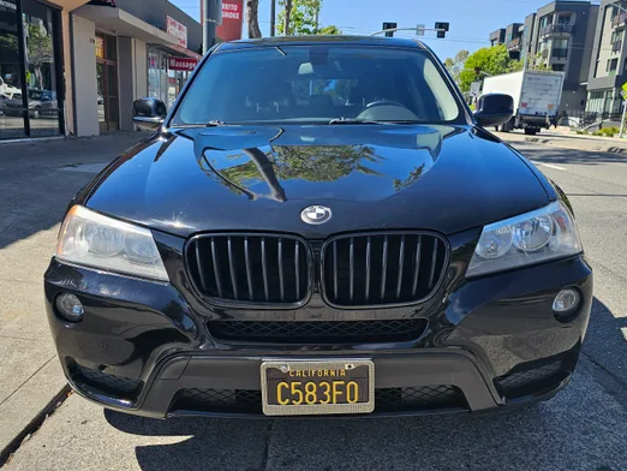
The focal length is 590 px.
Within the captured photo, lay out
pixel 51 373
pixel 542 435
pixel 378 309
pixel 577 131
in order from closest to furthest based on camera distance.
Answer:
1. pixel 378 309
2. pixel 542 435
3. pixel 51 373
4. pixel 577 131

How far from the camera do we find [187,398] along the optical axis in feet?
6.53

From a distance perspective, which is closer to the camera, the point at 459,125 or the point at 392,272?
the point at 392,272

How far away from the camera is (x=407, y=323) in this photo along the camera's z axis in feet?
6.34

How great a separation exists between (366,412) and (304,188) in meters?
0.79

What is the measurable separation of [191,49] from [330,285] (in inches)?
1111

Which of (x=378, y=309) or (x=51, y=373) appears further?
(x=51, y=373)

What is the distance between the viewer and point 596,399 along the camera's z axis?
9.08ft

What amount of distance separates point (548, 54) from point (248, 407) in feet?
282

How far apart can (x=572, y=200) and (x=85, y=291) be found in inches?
316

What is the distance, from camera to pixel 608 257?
5378mm

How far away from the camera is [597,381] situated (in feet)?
9.70

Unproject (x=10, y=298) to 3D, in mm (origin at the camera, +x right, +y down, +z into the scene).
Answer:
(-1977, 412, 3891)

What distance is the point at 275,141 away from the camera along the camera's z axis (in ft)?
8.86

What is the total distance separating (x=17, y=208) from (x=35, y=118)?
360 inches

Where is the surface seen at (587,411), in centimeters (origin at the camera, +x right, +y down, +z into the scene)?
(124, 80, 265)

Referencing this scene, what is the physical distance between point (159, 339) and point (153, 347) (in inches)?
1.5

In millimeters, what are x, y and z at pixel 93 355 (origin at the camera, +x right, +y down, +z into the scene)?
(-749, 407, 2018)

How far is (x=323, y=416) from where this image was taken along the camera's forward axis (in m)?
1.96

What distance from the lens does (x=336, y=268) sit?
193 centimetres

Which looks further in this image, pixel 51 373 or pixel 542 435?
pixel 51 373

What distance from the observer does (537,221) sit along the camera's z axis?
2089 millimetres

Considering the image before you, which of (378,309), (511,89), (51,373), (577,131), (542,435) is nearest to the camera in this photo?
(378,309)
